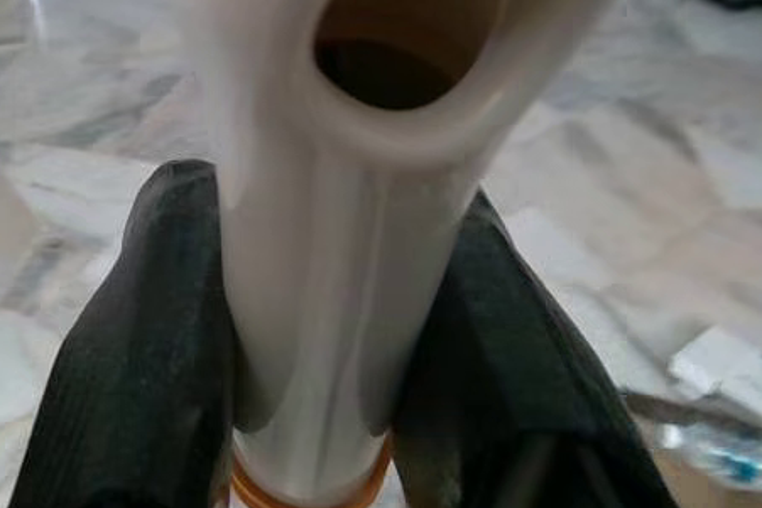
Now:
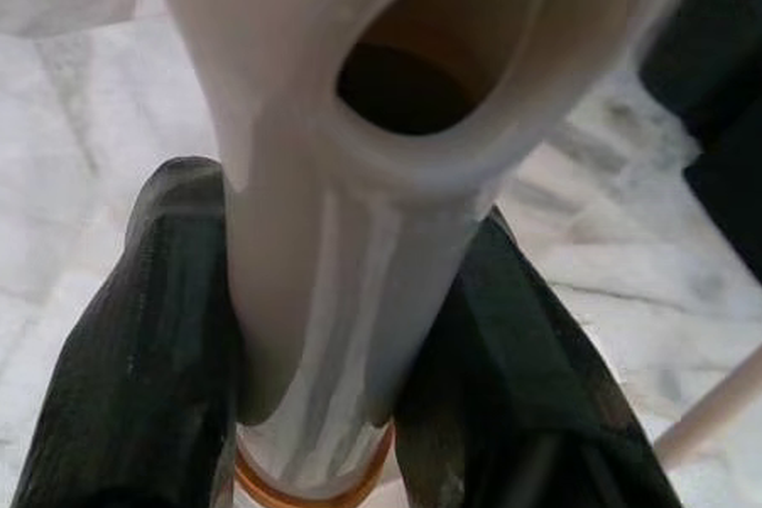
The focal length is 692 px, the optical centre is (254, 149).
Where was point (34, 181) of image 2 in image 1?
hidden
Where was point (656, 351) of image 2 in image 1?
out of view
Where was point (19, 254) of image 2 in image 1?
hidden
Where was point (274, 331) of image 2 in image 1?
on the gripper
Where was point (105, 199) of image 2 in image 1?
hidden
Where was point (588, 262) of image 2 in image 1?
out of view
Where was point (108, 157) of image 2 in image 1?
hidden
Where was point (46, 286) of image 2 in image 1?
hidden
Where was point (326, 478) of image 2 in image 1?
on the gripper
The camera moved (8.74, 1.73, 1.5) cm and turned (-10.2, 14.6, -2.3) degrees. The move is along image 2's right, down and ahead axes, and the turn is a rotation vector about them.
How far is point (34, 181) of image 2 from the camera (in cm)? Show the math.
Match in image 1: hidden, so can't triangulate
Estimated depth ~ 97.0 cm
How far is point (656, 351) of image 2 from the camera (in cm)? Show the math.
Match in image 1: out of view, so can't triangulate
Estimated depth ~ 96.6 cm
